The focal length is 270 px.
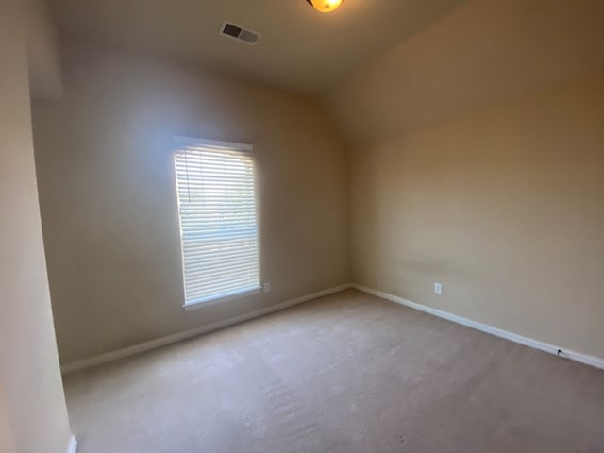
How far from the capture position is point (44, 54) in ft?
5.98

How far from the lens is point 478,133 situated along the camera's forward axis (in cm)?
285

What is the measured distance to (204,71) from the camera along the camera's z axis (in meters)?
2.85

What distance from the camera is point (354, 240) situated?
4.30m

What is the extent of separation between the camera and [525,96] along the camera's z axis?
2.50 m

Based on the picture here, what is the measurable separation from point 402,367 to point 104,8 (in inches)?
142

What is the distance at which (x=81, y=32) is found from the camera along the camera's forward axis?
2205mm

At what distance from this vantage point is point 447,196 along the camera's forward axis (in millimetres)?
3160

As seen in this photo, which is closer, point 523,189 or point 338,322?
point 523,189

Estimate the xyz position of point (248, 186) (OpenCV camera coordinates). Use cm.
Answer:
(-63, -47, 322)

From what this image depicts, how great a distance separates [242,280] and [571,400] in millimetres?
2962

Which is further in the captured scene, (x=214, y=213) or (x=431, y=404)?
(x=214, y=213)

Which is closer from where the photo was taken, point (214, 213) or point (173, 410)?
point (173, 410)

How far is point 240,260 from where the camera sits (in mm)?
3219

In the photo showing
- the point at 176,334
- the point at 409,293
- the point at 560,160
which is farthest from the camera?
the point at 409,293

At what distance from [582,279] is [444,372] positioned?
1432 millimetres

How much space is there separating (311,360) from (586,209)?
2641 mm

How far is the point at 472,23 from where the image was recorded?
2.17 meters

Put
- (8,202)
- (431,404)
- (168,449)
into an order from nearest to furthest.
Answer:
1. (8,202)
2. (168,449)
3. (431,404)

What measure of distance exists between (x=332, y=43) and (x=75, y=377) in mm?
3665

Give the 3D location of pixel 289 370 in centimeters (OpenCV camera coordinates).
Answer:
(-11, 121, 230)

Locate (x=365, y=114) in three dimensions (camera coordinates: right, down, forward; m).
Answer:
(0.83, -1.46, 3.57)

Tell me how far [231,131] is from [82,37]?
4.58 ft
